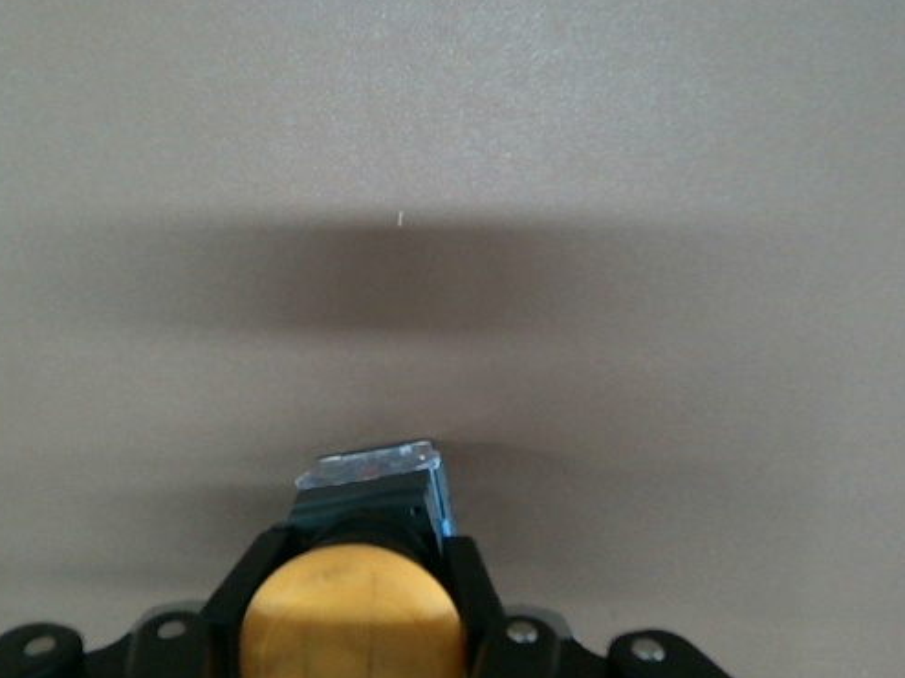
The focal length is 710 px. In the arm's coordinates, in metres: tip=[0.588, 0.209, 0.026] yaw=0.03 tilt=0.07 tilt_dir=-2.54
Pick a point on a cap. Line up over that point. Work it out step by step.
Cap: at (354, 644)
Spot straight below the gripper: (372, 574)
Offset right in the picture: about 0.001 m
Offset up in the picture: about 0.011 m (measured parallel to the ground, though from here the point appears below the landing spot)
Picture right, in the arm's axes = (cos(yaw), sin(yaw)) = (cos(0.03), sin(0.03)) = (1.000, 0.030)
Picture up, in the arm's axes = (-sin(yaw), cos(yaw)) = (-0.030, 1.000)
Move = offset right * picture right + offset up * picture up = 0.001 * (1.000, 0.030) + 0.011 * (-0.030, 1.000) = (0.001, 0.011) m
New position = tip + move = (0.588, 0.209) + (0.001, 0.011) = (0.589, 0.220) m
Distance to move = sqrt(0.001^2 + 0.011^2) = 0.011 m
Lined up already (within 0.02 m)? 0.011 < 0.02, so yes
